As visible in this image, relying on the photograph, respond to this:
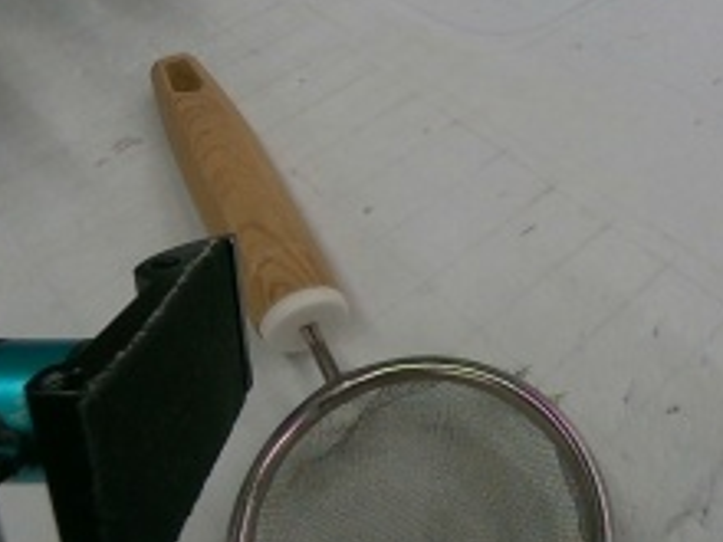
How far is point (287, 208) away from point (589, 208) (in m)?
0.080

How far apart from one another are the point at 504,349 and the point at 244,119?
0.116 meters

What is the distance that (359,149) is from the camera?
0.704ft

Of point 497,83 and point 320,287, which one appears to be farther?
point 497,83

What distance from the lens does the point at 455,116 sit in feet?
0.716

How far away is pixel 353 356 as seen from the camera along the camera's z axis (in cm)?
17.0

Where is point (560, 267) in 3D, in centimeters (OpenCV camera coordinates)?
(5.1, -0.1, 17.7)

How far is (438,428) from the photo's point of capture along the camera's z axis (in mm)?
156

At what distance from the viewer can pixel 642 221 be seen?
0.183 meters

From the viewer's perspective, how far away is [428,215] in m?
0.195

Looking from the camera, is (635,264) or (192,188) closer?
(635,264)

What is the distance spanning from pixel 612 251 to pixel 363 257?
65mm

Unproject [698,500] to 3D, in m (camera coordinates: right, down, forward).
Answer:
(0.067, 0.046, 0.137)

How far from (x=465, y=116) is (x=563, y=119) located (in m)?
0.030

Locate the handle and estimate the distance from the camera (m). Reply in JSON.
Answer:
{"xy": [241, 198], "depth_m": 0.179}

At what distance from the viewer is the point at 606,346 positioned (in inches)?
6.36

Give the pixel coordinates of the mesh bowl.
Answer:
(415,510)

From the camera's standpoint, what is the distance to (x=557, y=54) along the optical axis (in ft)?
0.758

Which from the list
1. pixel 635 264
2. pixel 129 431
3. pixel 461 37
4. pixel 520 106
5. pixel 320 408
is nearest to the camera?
pixel 129 431
